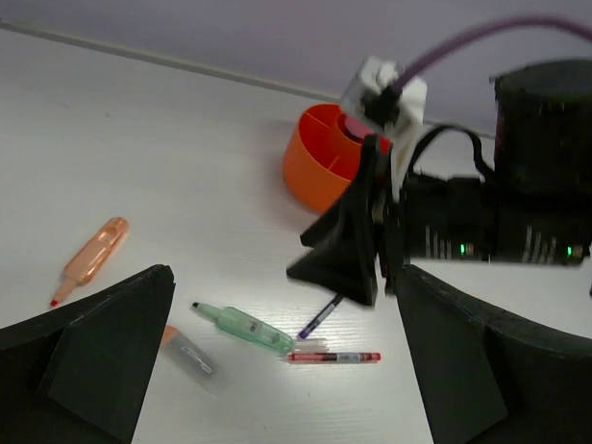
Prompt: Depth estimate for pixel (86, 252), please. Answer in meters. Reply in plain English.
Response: In camera coordinates, pixel (86, 252) has a depth of 0.390 metres.

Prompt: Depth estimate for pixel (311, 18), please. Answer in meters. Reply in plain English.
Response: In camera coordinates, pixel (311, 18) has a depth of 0.622 metres.

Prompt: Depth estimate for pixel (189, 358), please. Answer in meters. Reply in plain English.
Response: In camera coordinates, pixel (189, 358) has a depth of 0.368 metres.

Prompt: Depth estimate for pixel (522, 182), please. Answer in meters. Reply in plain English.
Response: In camera coordinates, pixel (522, 182) has a depth of 0.197 metres.

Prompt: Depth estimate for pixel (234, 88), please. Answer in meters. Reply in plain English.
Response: In camera coordinates, pixel (234, 88) has a depth of 0.635 metres.

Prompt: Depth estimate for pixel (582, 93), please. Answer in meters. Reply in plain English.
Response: In camera coordinates, pixel (582, 93) has a depth of 0.166 metres.

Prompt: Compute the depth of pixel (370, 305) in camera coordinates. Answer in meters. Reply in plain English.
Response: The depth of pixel (370, 305) is 0.283 metres.

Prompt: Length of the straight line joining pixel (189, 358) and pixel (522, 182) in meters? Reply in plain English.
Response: Pixel (522, 182) lies at a distance from pixel (189, 358) of about 0.323 metres.

